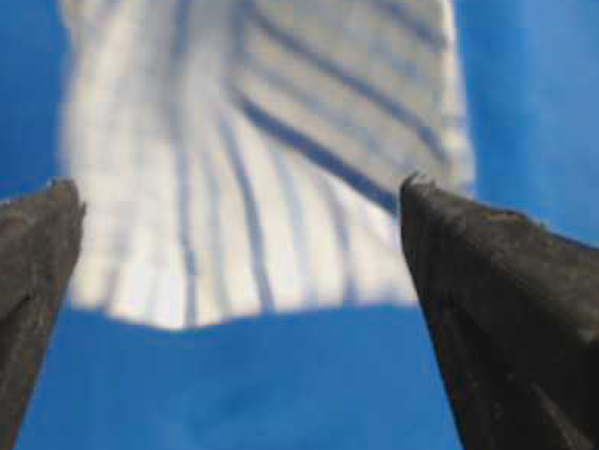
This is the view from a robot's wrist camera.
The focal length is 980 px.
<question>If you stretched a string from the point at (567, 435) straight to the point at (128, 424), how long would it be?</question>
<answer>Straight-line distance, the point at (567, 435) to the point at (128, 424): 37.3cm.</answer>
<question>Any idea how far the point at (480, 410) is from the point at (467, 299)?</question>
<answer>The distance of the point at (480, 410) from the point at (467, 299) is about 1.5cm.</answer>
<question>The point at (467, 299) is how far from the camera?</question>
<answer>The depth of the point at (467, 299) is 13.2cm.</answer>
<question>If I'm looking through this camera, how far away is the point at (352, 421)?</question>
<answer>The camera is separated from the point at (352, 421) by 48.4cm.</answer>
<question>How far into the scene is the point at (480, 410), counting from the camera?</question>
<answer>The estimated depth of the point at (480, 410) from the camera is 13.3cm.</answer>
